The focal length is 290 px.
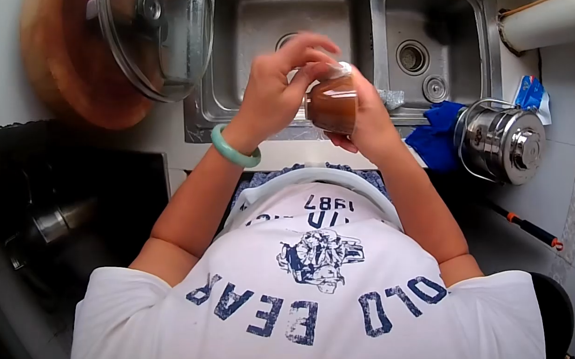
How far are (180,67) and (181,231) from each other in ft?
1.253

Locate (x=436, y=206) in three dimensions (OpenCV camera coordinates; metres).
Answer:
(0.185, 0.038, 0.322)

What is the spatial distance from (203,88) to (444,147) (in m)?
0.581

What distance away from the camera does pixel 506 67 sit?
55.1cm

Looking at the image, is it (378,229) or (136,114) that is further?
(136,114)

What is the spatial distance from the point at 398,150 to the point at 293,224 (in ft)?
0.469

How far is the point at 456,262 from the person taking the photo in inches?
12.85

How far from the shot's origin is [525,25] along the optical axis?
1.408 feet

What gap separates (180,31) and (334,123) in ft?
1.487

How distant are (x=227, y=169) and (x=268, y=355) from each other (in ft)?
0.710

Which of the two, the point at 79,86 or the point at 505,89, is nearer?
the point at 79,86

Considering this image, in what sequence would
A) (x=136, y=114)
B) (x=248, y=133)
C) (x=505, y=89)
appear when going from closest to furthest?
(x=248, y=133)
(x=136, y=114)
(x=505, y=89)

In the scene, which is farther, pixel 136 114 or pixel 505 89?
pixel 505 89

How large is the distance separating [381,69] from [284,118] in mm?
419

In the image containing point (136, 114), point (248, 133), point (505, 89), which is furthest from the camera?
point (505, 89)

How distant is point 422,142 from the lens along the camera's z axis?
0.603 metres

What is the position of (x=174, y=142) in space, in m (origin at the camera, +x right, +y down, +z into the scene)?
(-0.274, -0.084, 0.646)

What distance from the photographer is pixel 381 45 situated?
22.59 inches

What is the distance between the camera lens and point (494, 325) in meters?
0.174

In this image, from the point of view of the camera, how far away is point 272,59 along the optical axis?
0.256 metres

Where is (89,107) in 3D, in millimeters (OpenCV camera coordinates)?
(-281, -92, 322)

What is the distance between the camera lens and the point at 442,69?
73.0 centimetres

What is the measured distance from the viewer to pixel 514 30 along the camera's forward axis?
1.546 ft
